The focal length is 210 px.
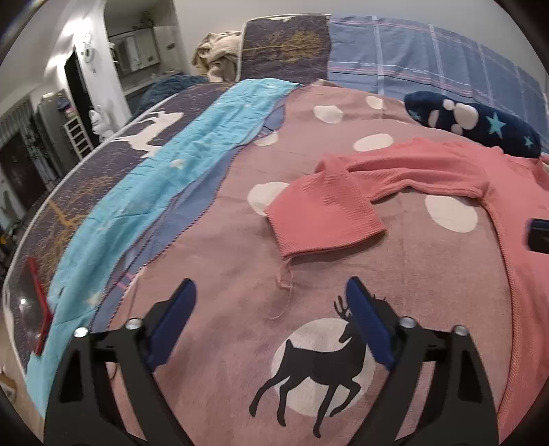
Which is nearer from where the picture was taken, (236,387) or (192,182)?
(236,387)

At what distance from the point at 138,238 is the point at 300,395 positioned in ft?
0.693

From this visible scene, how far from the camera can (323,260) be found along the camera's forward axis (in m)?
0.163

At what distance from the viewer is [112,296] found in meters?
0.151

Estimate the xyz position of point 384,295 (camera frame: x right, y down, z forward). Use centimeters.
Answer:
(7.8, 5.0, 12.6)

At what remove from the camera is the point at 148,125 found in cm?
43.3

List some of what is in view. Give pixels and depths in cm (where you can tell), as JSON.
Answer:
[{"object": "pink sweater", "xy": [429, 168], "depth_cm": 20.5}, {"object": "navy star-print cushion", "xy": [480, 124]}, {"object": "loose thread", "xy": [286, 278]}, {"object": "dotted mauve blanket", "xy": [212, 247], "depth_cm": 18.7}, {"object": "turquoise cloth", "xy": [171, 165], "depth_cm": 27.6}]

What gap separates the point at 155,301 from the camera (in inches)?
5.86

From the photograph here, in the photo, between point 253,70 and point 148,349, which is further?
point 253,70

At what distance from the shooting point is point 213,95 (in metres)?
0.507

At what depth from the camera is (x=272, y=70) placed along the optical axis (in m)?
0.829

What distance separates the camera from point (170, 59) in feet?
7.277

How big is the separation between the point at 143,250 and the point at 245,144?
24.1 cm

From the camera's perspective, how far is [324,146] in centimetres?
31.5

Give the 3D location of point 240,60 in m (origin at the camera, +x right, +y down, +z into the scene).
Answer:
(-0.167, -0.845, 0.854)

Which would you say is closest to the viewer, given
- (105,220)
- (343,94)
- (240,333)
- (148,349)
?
(148,349)

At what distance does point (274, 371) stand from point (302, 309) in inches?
1.91

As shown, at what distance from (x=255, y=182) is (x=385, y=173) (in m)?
0.157
